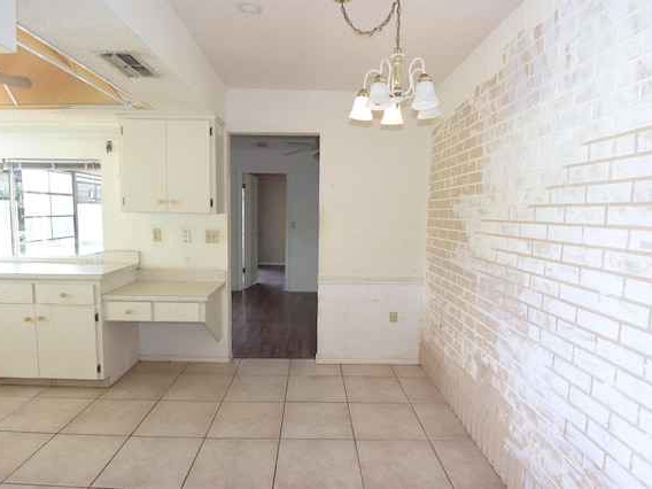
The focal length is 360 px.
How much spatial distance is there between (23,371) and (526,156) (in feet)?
12.2

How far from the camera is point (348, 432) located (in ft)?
7.57

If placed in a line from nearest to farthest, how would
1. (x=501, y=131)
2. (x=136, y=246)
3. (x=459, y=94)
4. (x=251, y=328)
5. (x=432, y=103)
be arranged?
(x=432, y=103)
(x=501, y=131)
(x=459, y=94)
(x=136, y=246)
(x=251, y=328)

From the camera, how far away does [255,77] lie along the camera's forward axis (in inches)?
114

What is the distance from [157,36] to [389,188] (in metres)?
2.14

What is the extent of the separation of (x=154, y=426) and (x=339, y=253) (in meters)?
1.94

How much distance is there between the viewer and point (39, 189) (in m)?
3.27

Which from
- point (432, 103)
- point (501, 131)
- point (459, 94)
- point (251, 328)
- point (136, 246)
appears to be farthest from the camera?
point (251, 328)

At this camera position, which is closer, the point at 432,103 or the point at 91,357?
the point at 432,103

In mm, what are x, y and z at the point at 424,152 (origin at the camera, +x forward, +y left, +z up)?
(3256, -884, 836)

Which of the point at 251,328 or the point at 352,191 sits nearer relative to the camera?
the point at 352,191

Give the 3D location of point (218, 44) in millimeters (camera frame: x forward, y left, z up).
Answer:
(2322, 706, 1314)

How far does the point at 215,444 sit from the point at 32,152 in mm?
3038

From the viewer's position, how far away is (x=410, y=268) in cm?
332

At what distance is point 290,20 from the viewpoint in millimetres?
2028

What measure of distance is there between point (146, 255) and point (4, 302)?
104 centimetres

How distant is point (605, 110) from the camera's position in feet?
4.30

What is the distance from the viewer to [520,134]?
6.04ft

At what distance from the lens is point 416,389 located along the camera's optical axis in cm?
289

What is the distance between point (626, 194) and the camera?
1220 mm

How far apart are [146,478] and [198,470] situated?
0.85 feet

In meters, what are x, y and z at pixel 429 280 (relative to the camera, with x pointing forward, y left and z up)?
(3.16, -0.91, -0.32)

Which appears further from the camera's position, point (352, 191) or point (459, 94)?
point (352, 191)
